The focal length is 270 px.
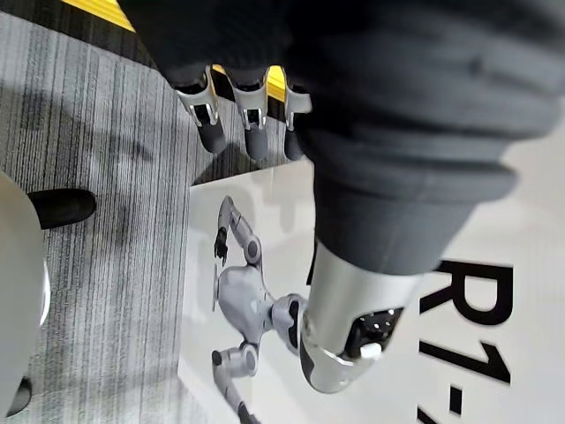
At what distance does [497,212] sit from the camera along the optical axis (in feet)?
0.625

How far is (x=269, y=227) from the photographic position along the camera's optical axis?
0.382 m

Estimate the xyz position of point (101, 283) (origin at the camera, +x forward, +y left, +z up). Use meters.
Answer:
(0.509, 0.368, -0.128)

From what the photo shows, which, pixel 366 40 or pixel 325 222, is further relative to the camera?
pixel 325 222

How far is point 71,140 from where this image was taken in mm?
489

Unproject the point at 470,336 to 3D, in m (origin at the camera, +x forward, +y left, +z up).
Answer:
(0.195, -0.131, -0.088)

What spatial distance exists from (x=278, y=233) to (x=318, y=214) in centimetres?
29.8

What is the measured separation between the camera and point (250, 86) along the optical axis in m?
0.131

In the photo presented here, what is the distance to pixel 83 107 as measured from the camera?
1.645ft

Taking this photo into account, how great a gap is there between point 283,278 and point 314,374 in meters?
0.241

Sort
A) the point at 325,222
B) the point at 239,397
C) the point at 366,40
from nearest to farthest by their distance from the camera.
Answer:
the point at 366,40, the point at 325,222, the point at 239,397

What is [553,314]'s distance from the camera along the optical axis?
0.165 metres

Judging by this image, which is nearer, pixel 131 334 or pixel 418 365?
pixel 418 365

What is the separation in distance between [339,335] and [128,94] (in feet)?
2.134

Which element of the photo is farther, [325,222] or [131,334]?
[131,334]

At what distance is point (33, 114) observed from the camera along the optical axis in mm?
455

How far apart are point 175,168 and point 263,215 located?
324 millimetres

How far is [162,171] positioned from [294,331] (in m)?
0.458

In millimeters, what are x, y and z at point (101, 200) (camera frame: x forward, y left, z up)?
(513, 372, 32)

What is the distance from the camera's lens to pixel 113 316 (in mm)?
520

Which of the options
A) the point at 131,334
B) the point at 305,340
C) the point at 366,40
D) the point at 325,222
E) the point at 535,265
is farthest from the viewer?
the point at 131,334

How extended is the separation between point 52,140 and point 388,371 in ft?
2.069

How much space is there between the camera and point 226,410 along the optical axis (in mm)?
424
